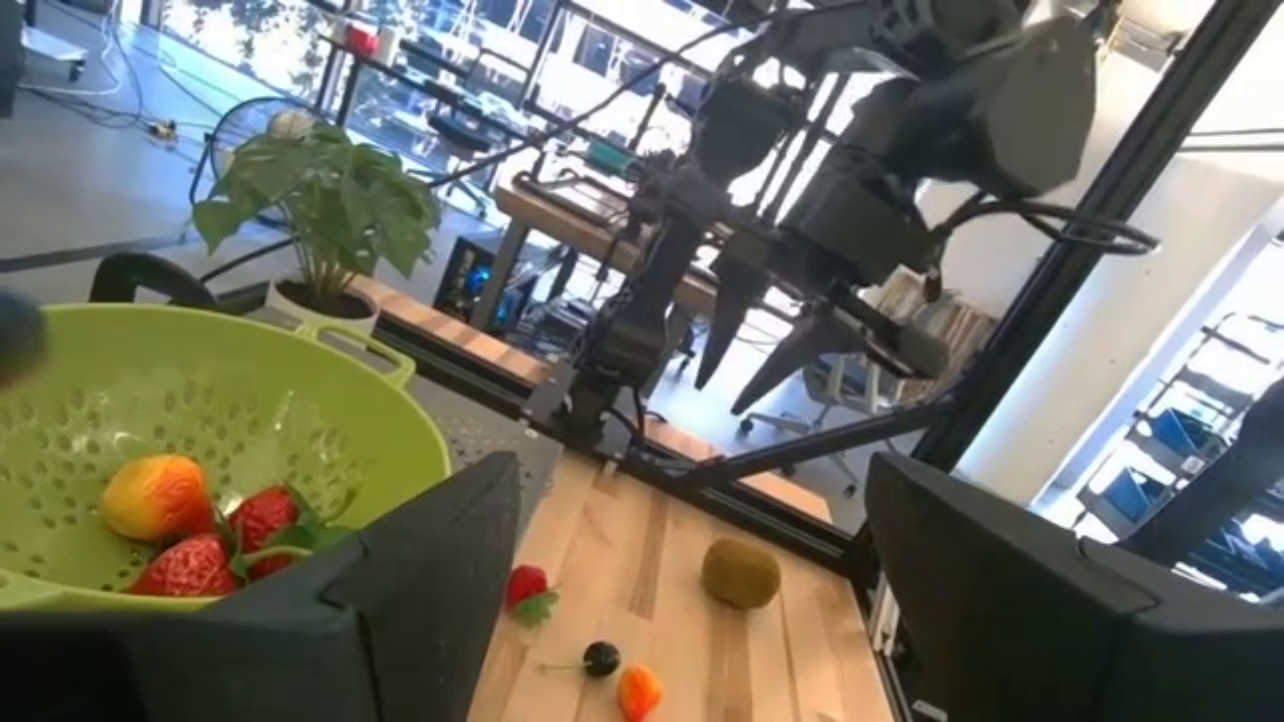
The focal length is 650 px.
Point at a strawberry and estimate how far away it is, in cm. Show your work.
Location: (528, 594)
Opposite edges: (531, 566), (531, 626)
Apparent size = 626 − 566 = 60 px
Actual size ≈ 4.2 cm
Depth = focal length × actual size / apparent size = 650 × 4.2 / 60 = 45.5 cm
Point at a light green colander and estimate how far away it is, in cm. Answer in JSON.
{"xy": [211, 388], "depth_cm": 25.9}
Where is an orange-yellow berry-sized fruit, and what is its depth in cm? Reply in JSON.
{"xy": [157, 508], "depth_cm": 22.9}
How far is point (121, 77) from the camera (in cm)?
359.9
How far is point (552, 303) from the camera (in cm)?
290.5
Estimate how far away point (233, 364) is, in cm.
26.2
